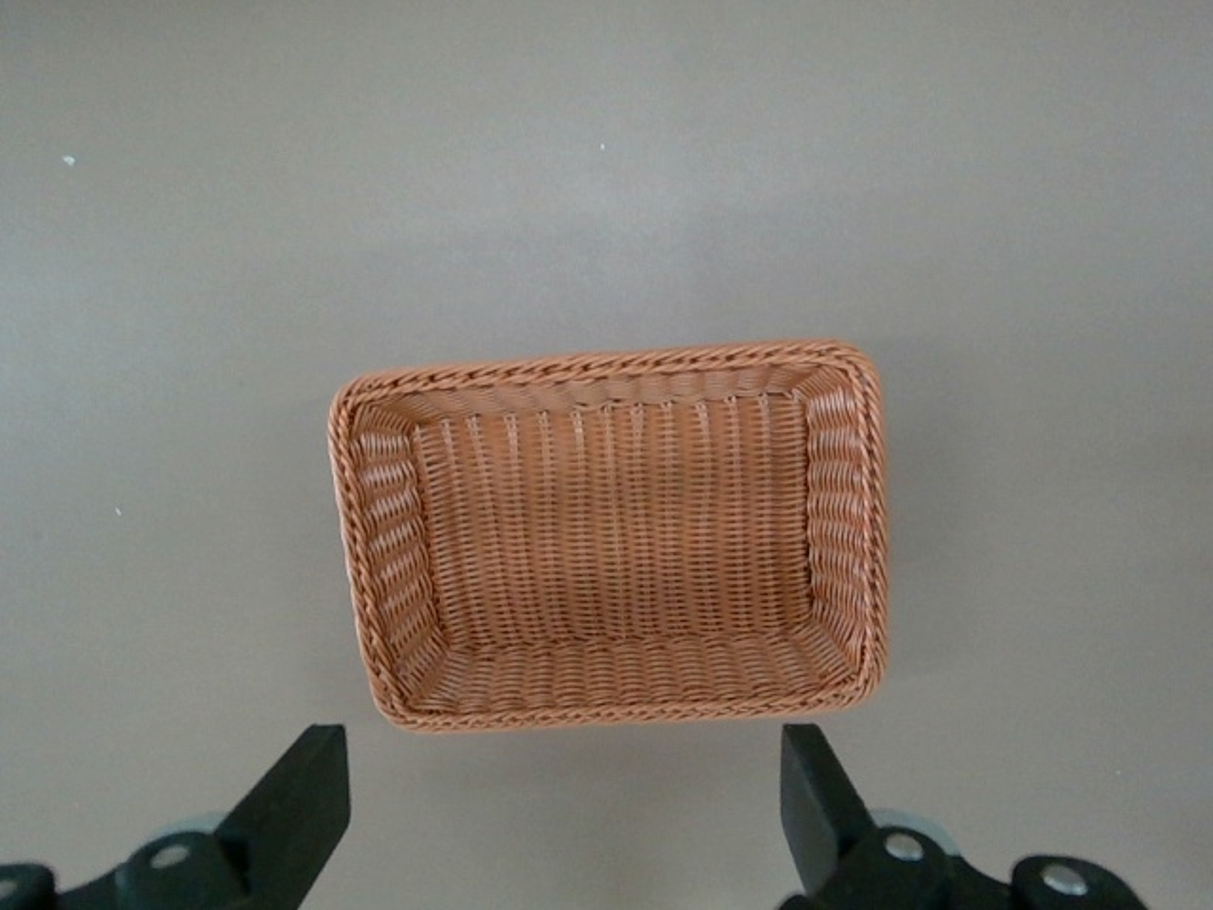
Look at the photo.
Input: From this photo, how wide is the brown basket at <596, 539>?
Options: 237 millimeters | 1096 millimeters | 510 millimeters
Output: 237 millimeters
Input: Give me a length estimate for the brown basket at <596, 539>.
Options: 235 millimeters | 337 millimeters
Output: 337 millimeters
